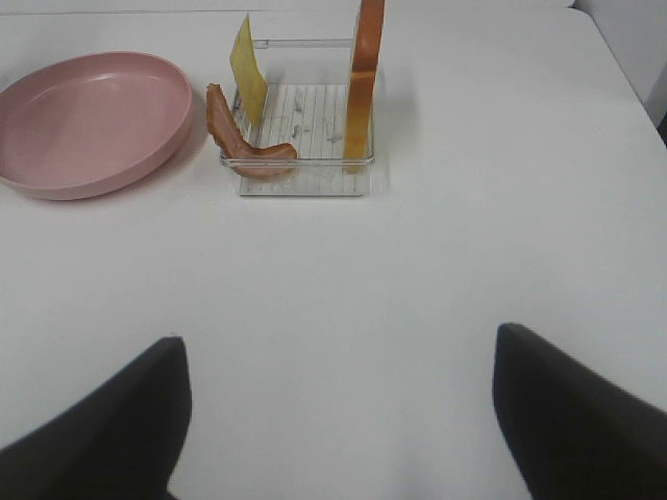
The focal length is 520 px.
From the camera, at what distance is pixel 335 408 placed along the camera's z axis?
35.3 centimetres

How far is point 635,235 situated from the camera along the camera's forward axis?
0.44 m

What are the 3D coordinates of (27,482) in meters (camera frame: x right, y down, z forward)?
(-0.038, 0.031, 0.066)

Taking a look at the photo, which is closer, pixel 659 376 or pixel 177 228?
pixel 659 376

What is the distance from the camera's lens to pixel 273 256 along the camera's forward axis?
0.44 m

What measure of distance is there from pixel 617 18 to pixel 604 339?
1.321 feet

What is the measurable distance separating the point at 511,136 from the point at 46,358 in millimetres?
450

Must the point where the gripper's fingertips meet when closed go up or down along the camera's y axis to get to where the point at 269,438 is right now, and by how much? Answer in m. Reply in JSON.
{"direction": "down", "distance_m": 0.104}

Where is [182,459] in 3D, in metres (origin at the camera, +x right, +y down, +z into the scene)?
(-0.096, 0.146, 0.336)

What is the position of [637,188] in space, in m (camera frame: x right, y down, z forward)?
(0.273, -0.039, 0.473)

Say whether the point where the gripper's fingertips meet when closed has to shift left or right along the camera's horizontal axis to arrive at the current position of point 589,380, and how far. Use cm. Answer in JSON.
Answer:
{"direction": "right", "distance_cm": 4.4}

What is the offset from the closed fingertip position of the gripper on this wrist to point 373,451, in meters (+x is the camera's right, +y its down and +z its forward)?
(0.025, 0.110, 0.214)

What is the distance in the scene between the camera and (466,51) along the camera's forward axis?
615mm

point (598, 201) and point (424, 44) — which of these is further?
point (424, 44)

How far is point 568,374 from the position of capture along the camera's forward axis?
0.304ft

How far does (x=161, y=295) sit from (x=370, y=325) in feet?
0.55

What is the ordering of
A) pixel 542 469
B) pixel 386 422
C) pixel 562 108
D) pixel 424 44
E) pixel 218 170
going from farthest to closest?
pixel 424 44, pixel 562 108, pixel 218 170, pixel 386 422, pixel 542 469

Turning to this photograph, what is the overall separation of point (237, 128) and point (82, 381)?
23.9 centimetres

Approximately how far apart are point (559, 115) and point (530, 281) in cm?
21.6

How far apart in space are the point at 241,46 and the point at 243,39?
0.037 feet

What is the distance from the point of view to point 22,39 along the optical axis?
65.7 centimetres

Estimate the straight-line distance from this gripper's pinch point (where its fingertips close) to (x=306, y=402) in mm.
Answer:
252

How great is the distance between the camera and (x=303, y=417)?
350mm

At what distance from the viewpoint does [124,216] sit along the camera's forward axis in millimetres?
469

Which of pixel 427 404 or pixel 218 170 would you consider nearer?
pixel 427 404

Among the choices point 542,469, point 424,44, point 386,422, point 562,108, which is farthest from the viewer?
point 424,44

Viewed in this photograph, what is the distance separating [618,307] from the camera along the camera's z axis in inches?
15.59
